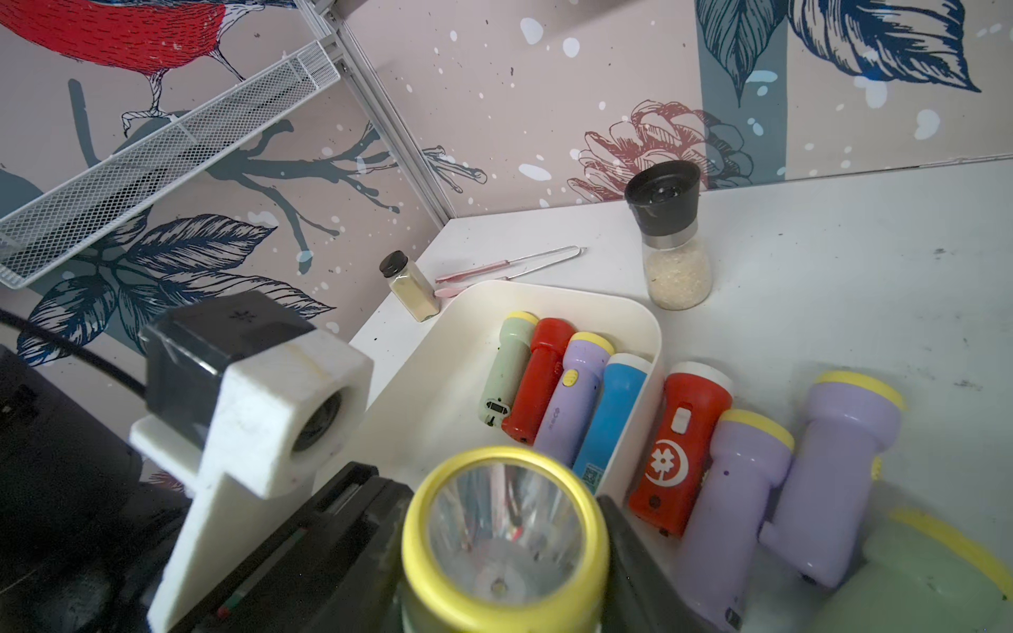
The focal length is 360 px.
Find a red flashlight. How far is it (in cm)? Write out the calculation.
Position in the image: (698, 387)
Edges: (649, 523), (708, 366)
Apparent size = √((708 - 649)² + (523 - 366)²) = 168 px
Real size ≈ 11.6 cm
Depth = focal length × real size / apparent size = 360 × 11.6 / 168 = 24.9 cm
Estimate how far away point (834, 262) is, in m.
0.334
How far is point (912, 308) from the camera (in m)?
0.280
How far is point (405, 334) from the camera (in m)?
0.577
